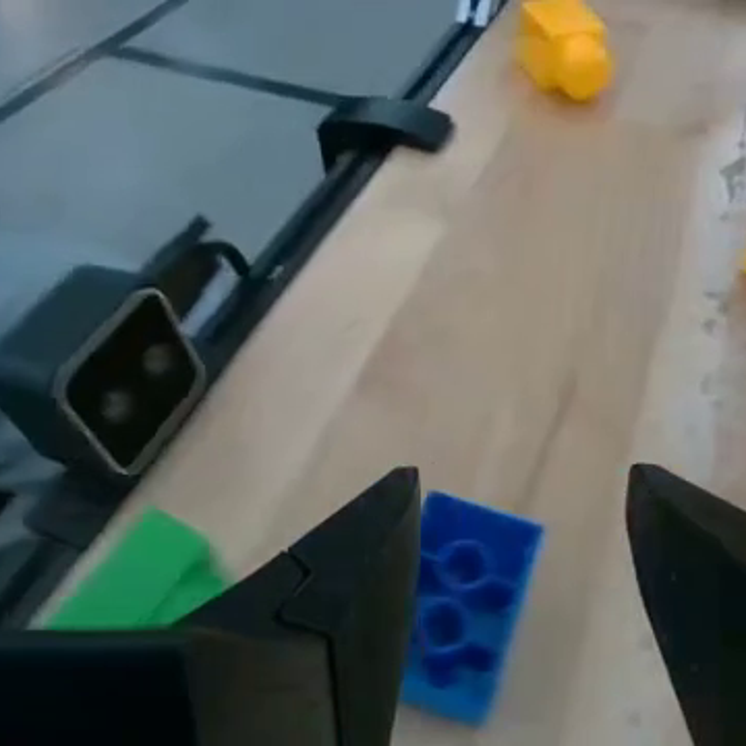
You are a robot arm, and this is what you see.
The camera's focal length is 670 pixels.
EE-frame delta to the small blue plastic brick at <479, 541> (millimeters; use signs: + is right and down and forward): -5, 43, 48
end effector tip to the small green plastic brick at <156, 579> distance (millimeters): 93
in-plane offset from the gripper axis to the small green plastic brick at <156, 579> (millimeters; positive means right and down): -79, 40
